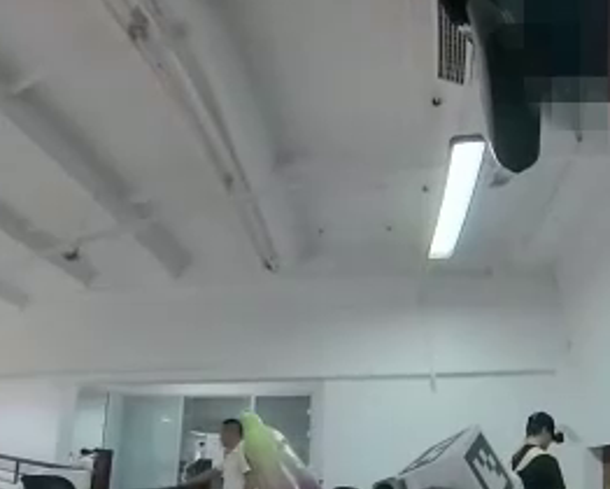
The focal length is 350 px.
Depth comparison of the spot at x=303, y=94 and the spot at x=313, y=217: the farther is the spot at x=313, y=217.
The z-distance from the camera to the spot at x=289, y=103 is 2.69 m.
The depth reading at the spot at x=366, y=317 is 4.00 m.
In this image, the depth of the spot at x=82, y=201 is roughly 3.28 m.
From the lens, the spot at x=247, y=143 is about 2.64 m away.
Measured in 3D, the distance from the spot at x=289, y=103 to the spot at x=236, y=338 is 2.57 m.
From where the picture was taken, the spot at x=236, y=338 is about 4.04 m away.
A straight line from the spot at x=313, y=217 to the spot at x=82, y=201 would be 2.34 m long.
